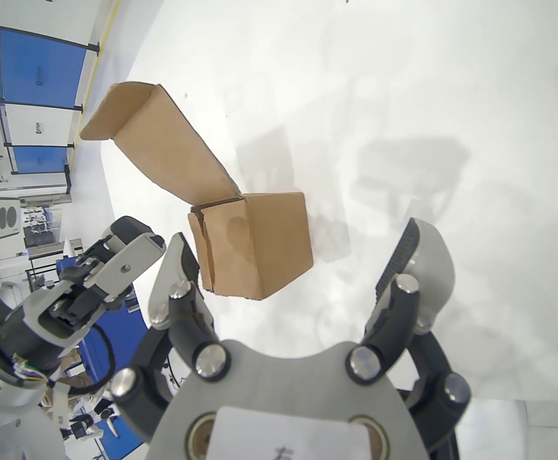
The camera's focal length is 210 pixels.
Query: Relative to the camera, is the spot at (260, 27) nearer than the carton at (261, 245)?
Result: No.
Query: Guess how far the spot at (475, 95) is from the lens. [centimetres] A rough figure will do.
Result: It's about 13 centimetres away.
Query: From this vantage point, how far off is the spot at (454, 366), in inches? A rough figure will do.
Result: 6 inches or so.
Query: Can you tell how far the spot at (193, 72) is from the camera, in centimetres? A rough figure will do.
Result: It's about 29 centimetres away.
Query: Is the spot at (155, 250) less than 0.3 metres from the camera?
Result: Yes.
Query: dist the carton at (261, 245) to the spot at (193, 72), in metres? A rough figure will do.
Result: Straight line: 0.30 metres.
